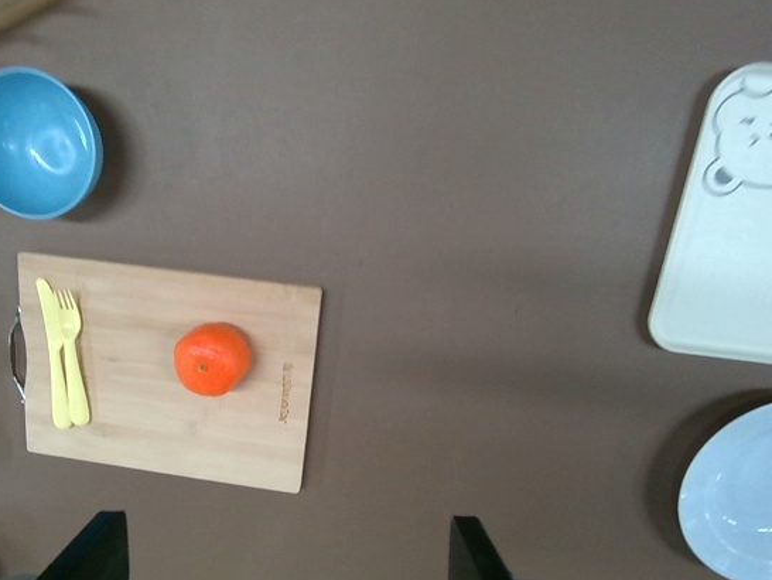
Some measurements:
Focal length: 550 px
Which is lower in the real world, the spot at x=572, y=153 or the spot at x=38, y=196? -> It's the spot at x=572, y=153.
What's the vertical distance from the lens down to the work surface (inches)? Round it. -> It's 22 inches up.
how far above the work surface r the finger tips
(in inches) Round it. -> The tips are 17 inches up.
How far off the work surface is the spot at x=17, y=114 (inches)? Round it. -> It's 1 inch up.
